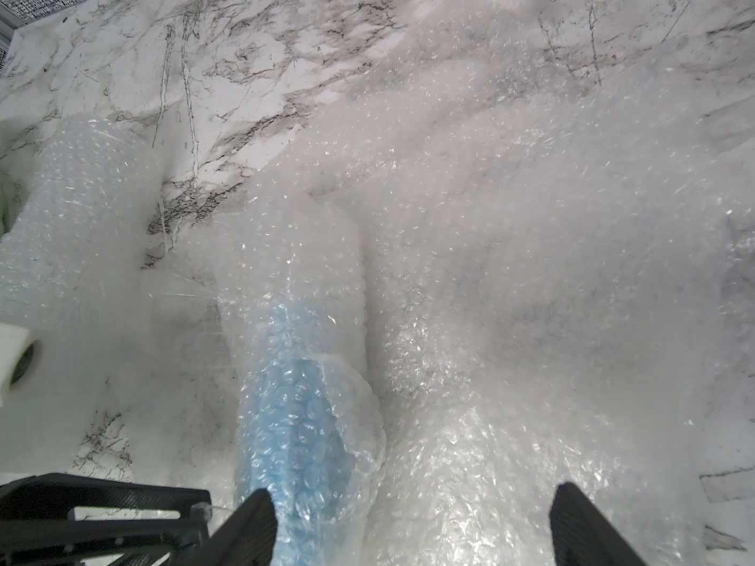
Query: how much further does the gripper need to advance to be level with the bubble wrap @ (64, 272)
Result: 18.1cm more.
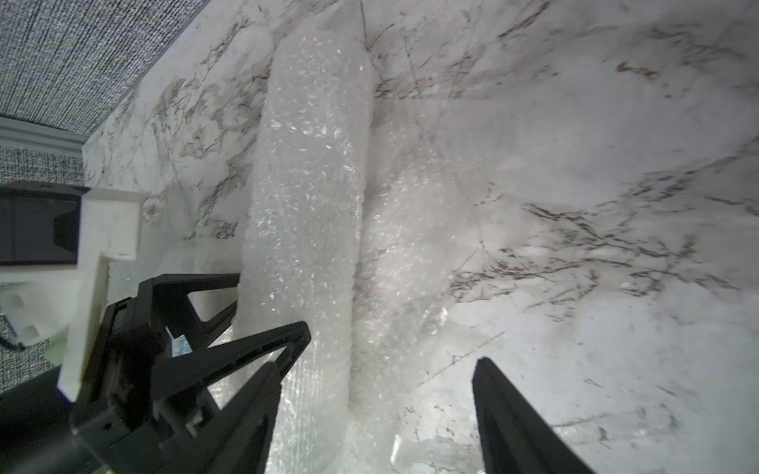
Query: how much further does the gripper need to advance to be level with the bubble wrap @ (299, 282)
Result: 8.6cm more.
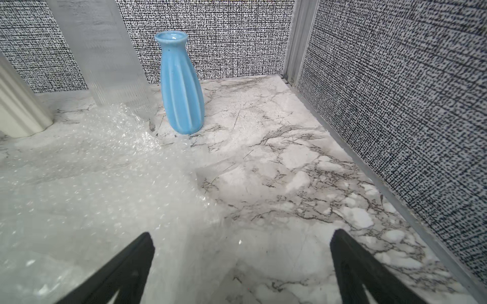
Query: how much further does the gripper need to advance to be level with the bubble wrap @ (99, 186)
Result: 10.5cm more.
